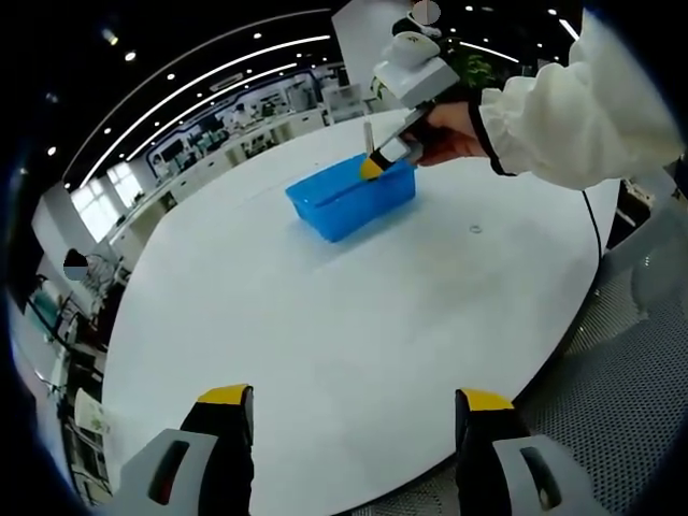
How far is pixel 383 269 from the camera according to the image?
9.34 inches

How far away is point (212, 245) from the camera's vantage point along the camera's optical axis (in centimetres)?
37.1

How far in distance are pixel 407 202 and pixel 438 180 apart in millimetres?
93

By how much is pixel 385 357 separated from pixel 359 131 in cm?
78.6

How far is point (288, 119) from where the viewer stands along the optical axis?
2005mm

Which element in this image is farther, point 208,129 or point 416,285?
point 208,129

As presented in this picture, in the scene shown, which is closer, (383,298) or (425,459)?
(425,459)

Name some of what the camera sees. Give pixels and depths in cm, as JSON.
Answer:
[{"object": "washer", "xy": [473, 228], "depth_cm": 24.9}]

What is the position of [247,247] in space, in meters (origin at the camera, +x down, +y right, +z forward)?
(-0.049, -0.173, 0.329)

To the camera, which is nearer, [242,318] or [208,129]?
[242,318]

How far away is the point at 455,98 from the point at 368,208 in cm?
17.4

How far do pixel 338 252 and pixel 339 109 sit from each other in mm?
2683

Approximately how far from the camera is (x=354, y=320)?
0.669 feet

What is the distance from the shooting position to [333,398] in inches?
6.31

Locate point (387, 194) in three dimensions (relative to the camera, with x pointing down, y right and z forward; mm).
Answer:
(-114, 41, 287)

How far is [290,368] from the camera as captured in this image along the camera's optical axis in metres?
0.184

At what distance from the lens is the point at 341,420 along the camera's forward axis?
0.147m

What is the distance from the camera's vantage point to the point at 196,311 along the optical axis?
26.2 cm
